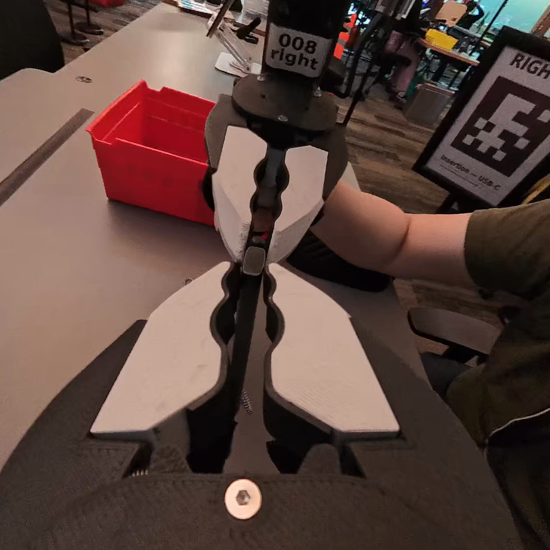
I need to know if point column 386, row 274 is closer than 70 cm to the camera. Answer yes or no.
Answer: Yes
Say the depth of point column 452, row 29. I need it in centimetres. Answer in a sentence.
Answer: The camera is separated from point column 452, row 29 by 443.3 cm.
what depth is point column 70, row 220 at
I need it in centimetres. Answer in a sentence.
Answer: The camera sees point column 70, row 220 at a depth of 39.0 cm.
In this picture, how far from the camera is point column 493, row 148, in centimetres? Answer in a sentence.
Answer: Point column 493, row 148 has a depth from the camera of 74.3 cm.
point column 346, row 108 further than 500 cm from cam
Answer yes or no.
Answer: No
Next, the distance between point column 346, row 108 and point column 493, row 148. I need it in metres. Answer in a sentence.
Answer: The 3D distance between point column 346, row 108 and point column 493, row 148 comes to 3.151 m.
